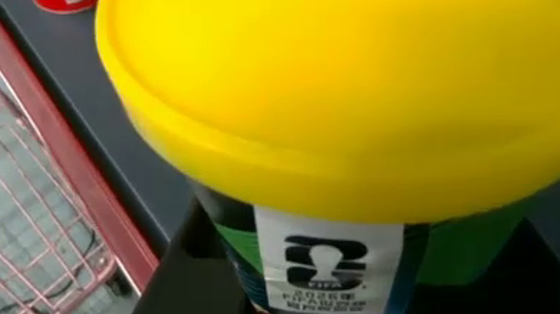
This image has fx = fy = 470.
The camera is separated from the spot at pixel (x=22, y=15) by 0.384 m.
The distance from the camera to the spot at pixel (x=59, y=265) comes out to 1.190 m.
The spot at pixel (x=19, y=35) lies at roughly 0.376 m from the camera.
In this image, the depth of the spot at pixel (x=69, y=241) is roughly 1.218 m.
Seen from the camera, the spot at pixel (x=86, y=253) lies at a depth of 1.209 m.
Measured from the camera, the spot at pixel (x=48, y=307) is 1.132 m away.
